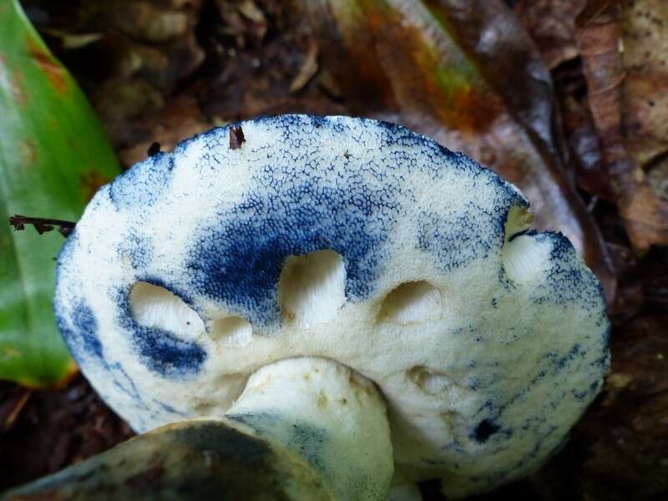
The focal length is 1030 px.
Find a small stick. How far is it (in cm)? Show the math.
Pixel: (42, 224)
Endpoints: (9, 220), (73, 228)
Apparent size = sqrt((73 - 9)^2 + (228 - 220)^2) = 64 px
Physical size ≈ 1.2 cm
Distance = focal length * physical size / apparent size = 1030 * 1.2 / 64 = 19.3 cm
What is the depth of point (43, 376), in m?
0.249
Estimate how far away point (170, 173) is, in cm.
16.3
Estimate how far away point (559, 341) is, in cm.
18.2
